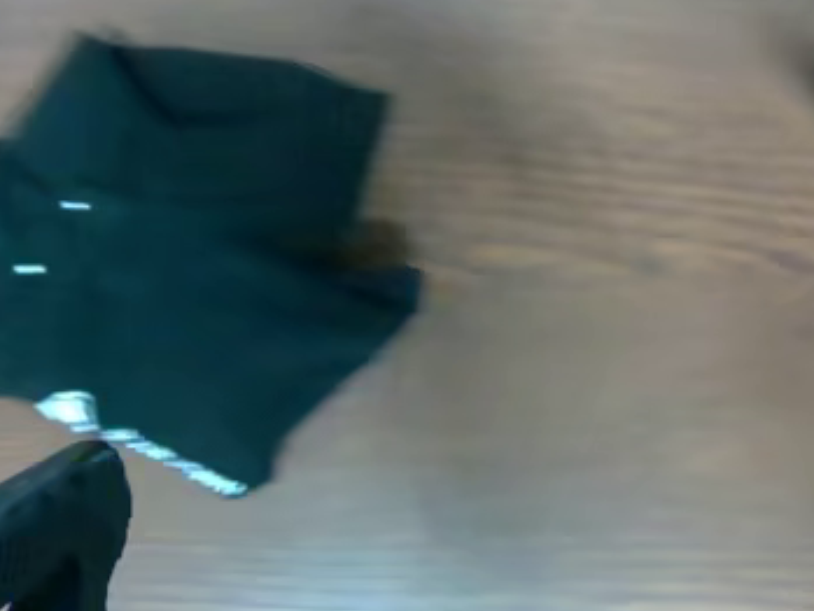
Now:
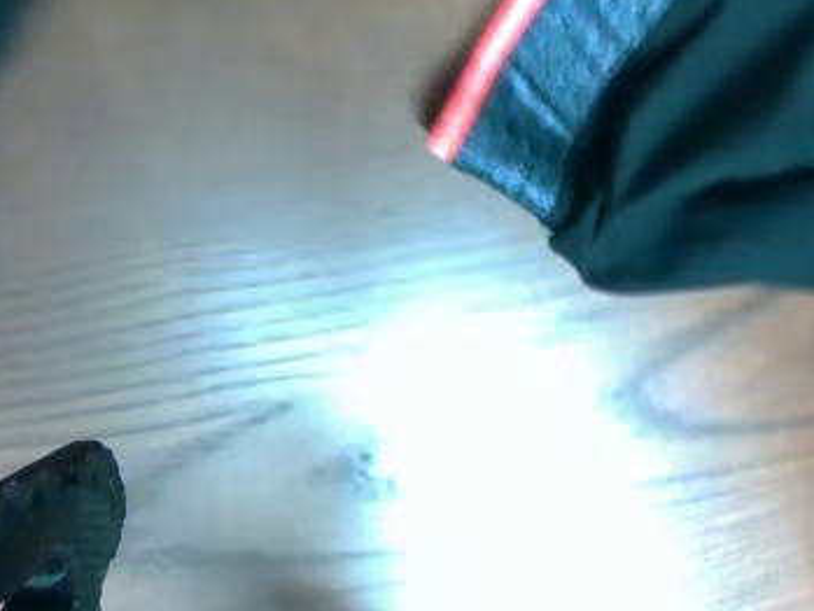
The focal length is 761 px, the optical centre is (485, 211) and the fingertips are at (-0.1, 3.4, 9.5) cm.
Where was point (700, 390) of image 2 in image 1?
out of view
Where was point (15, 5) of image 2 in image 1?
[389, 332]
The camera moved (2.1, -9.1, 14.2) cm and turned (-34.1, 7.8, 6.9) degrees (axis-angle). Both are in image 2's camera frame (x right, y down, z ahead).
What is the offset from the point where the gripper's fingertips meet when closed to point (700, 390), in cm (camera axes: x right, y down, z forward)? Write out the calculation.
Same point in image 1: out of view, so can't triangulate
Estimated depth: about 31.0 cm
Right of the camera = (x - centre x) * depth / focal length = (700 - 485) * 31.0 / 761 = 8.8 cm
Down from the camera = (y - centre y) * depth / focal length = (390 - 211) * 31.0 / 761 = 7.3 cm
Offset = (right, down, depth) - fingertips = (8.8, 7.3, 31.0) - (-0.1, 3.4, 9.5) = (8.9, 3.9, 21.5) cm
Between the fingers? no
